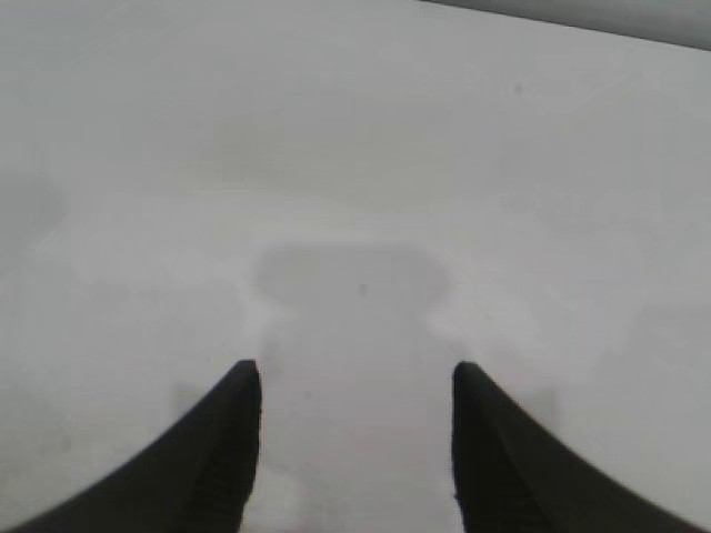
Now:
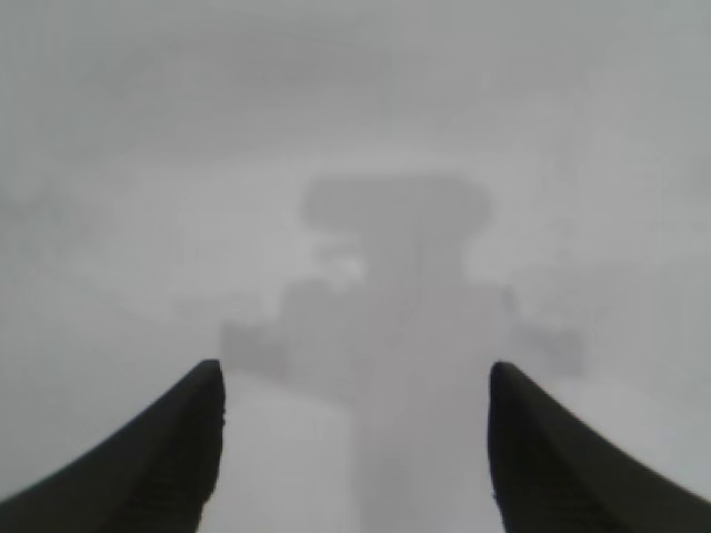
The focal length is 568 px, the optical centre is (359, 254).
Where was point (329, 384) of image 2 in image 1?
out of view
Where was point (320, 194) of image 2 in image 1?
out of view
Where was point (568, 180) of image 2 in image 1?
out of view
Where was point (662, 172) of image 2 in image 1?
out of view
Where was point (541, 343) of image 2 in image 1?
out of view
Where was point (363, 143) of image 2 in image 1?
out of view
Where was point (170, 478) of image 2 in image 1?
on the gripper
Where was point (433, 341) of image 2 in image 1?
out of view
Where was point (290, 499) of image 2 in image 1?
out of view
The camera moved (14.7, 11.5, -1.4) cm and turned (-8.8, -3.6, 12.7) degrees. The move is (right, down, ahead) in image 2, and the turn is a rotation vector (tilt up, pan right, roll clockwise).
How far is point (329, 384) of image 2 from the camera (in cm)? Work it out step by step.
In image 1: out of view, so can't triangulate
Depth by eye: about 28.8 cm
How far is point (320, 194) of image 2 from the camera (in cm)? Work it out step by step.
In image 1: out of view, so can't triangulate
Depth by eye: about 26.8 cm
